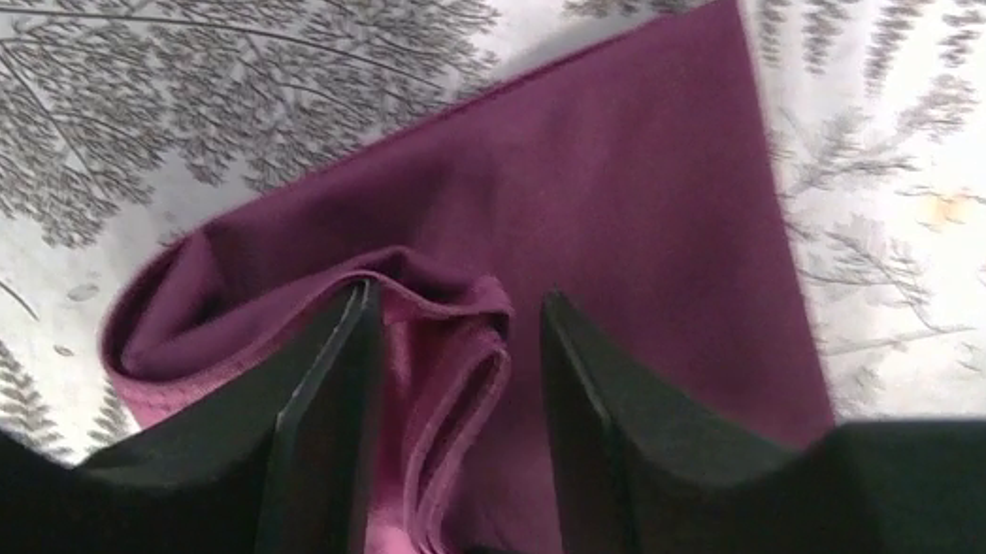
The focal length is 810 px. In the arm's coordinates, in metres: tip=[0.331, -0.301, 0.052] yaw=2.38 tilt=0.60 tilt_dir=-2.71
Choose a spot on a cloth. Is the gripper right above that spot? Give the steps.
Cloth: pixel (583, 187)
Going straight down, the gripper lands at: (421, 237)
Offset right in the image ≈ 0.038 m
Offset up in the image ≈ 0.008 m
Image right, in the arm's axes = (cos(yaw), sin(yaw)) = (cos(2.38), sin(2.38)) = (-0.724, 0.690)
Image up, in the arm's axes = (-sin(yaw), cos(yaw)) = (-0.690, -0.724)
Move = offset right × image right + offset up × image up = 0.038 × (-0.724, 0.690) + 0.008 × (-0.690, -0.724) = (-0.033, 0.020) m
New position = tip + move = (0.331, -0.301) + (-0.033, 0.020) = (0.298, -0.281) m
Distance to move = √((-0.033)² + 0.020²) = 0.039 m
Lined up (within 0.02 m)? 0.039 ≥ 0.02, so no
